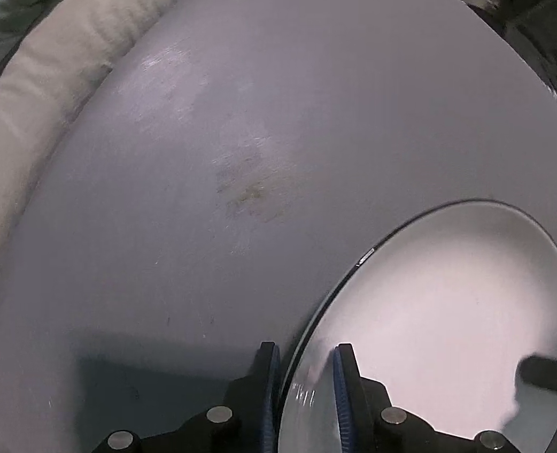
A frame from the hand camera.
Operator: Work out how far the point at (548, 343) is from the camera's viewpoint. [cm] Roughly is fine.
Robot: 13 centimetres
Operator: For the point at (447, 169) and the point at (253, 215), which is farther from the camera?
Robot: the point at (447, 169)
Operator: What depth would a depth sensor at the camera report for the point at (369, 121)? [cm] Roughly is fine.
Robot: 14 centimetres
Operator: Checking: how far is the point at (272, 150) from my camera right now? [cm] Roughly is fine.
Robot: 13 centimetres
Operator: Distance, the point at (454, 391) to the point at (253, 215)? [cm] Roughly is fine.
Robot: 13 centimetres
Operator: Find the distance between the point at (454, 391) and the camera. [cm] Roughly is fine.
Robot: 13 centimetres
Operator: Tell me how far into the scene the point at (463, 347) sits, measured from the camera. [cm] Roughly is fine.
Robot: 13 centimetres
